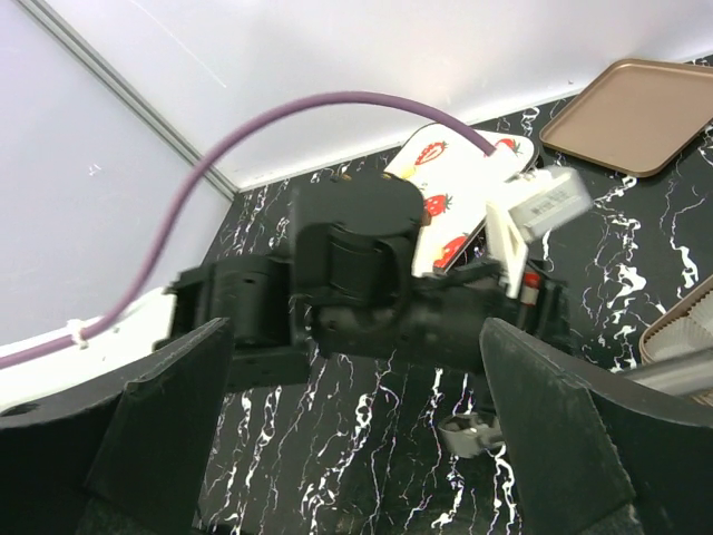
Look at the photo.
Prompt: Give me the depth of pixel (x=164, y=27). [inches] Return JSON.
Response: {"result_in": 31.2}

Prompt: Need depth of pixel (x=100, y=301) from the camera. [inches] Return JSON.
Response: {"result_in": 34.2}

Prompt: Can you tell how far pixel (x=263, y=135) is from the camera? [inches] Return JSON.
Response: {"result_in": 38.1}

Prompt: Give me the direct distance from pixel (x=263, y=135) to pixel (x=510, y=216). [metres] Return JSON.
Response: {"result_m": 0.836}

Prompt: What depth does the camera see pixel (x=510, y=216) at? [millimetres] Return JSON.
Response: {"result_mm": 235}

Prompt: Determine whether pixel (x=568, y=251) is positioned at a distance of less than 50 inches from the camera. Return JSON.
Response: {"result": true}

